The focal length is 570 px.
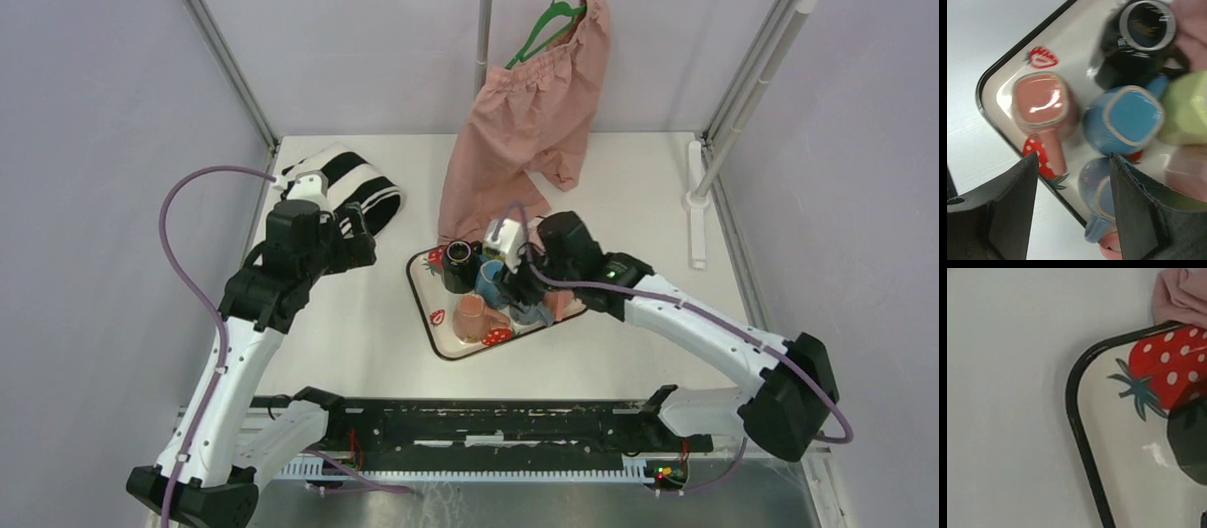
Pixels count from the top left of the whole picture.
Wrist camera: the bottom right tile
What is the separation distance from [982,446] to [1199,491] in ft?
0.525

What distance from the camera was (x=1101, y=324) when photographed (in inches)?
16.52

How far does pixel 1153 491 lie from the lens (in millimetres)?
407

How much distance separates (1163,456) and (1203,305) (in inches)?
4.23

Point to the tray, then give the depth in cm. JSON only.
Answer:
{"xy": [1108, 478], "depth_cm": 40.0}

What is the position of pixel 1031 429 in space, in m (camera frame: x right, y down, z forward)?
(-0.032, 0.022, 0.394)

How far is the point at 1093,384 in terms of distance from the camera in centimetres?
40.8

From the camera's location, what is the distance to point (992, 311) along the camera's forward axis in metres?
0.401

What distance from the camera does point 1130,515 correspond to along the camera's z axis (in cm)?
40.0

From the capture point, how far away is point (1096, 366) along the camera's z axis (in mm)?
408

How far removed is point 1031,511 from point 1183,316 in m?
0.173

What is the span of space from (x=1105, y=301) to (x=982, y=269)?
0.091 metres

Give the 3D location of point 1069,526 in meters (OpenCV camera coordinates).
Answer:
(-0.006, 0.088, 0.389)

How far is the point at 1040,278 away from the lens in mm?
414

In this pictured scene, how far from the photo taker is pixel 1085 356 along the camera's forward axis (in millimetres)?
399
